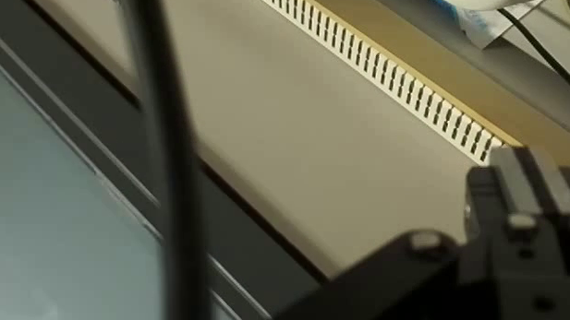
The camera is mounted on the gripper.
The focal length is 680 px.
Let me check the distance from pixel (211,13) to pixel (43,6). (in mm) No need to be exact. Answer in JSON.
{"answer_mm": 206}
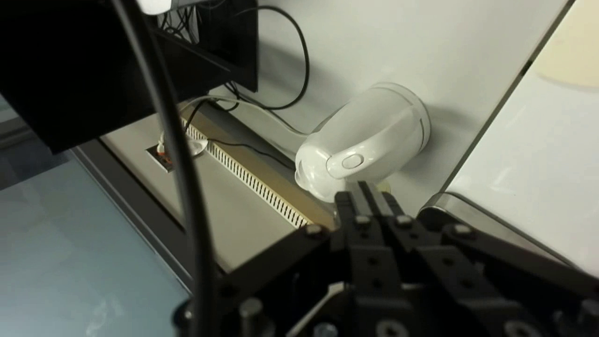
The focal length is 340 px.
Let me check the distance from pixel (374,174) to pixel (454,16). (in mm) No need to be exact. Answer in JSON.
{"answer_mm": 264}
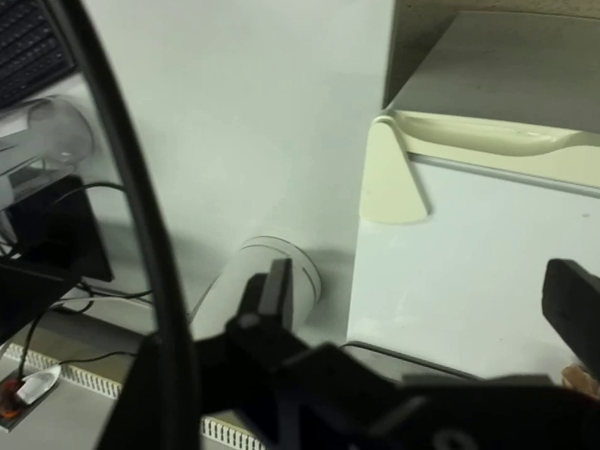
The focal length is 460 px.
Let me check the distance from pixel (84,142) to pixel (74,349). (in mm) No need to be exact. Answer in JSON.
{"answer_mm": 464}
